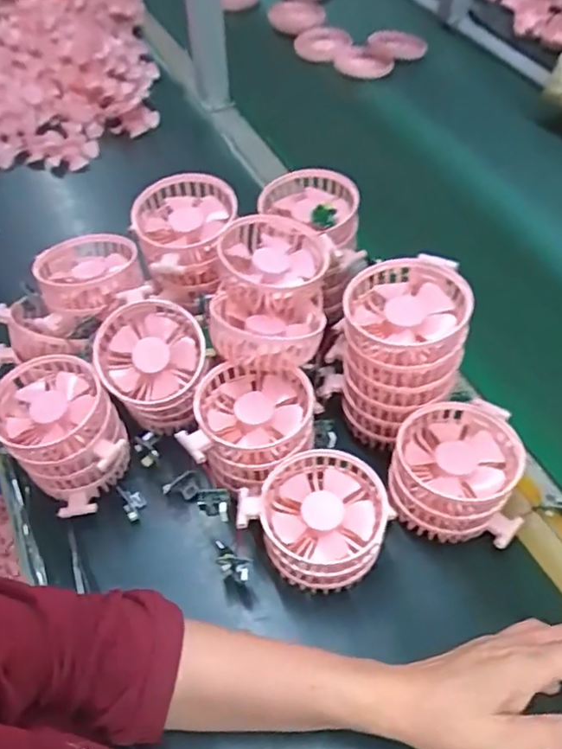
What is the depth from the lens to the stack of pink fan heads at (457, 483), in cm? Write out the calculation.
Edges: (456, 401), (456, 543)
Physical span across the line of sight ≈ 11.4 cm
Apparent span = 543 − 401 = 142 px
Focal length ≈ 610 px
Depth = focal length × physical span / apparent span = 610 × 11.4 / 142 = 49.0 cm
